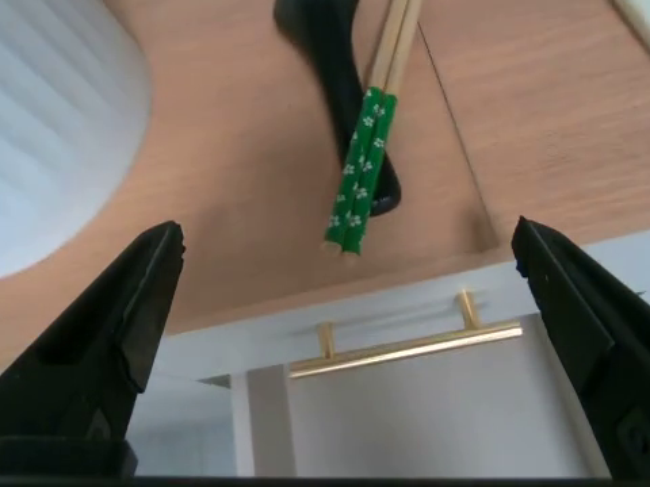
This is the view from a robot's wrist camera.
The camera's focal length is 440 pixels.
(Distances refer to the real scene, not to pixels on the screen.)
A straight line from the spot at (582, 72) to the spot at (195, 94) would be 19.1 centimeters long.
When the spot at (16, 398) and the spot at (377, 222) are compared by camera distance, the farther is the spot at (377, 222).
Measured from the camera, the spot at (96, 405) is 7.8 centimeters away.
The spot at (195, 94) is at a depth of 24.2 centimeters.
